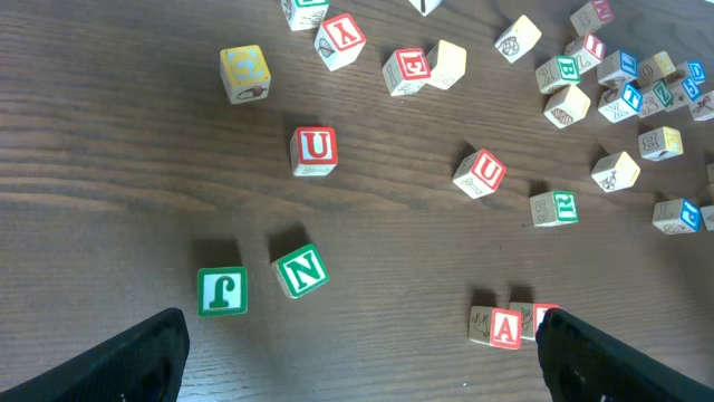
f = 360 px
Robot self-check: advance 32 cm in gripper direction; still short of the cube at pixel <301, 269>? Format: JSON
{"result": false}
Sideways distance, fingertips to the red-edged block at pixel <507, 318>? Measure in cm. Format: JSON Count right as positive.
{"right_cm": 12}
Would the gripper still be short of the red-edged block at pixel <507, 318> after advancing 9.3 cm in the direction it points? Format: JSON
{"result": true}
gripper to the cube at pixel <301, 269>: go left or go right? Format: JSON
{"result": "left"}
